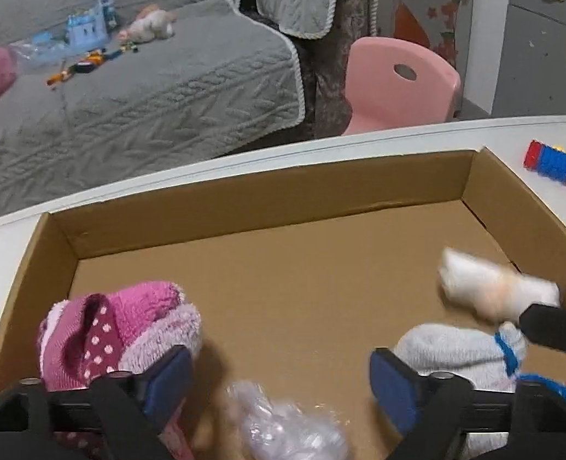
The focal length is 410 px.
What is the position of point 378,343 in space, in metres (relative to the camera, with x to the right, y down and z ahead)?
(0.052, 0.061, 0.213)

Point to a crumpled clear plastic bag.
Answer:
(290,434)

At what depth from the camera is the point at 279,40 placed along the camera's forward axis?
36.66 inches

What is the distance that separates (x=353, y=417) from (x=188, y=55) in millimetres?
940

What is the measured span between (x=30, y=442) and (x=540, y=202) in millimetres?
276

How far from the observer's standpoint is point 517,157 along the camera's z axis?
0.361 metres

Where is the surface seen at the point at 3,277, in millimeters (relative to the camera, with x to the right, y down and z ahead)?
(-224, 34, 272)

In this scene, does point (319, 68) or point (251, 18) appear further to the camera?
point (251, 18)

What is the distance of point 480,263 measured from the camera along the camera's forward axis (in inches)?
8.45

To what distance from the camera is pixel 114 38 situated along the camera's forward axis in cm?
106.6

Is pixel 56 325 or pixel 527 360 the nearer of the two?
pixel 56 325

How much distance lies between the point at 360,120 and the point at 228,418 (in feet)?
2.414

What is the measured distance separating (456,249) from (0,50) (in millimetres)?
1181

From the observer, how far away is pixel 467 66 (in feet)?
4.275

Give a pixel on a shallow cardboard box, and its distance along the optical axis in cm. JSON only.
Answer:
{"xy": [262, 229], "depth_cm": 28.9}

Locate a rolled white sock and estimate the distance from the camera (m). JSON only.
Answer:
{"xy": [494, 288], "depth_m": 0.205}

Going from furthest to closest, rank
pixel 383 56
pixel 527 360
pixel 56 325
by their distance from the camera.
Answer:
pixel 383 56, pixel 527 360, pixel 56 325

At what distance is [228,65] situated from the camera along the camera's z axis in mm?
894

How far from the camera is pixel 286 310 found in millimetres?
234

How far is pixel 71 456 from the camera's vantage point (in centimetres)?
5.7
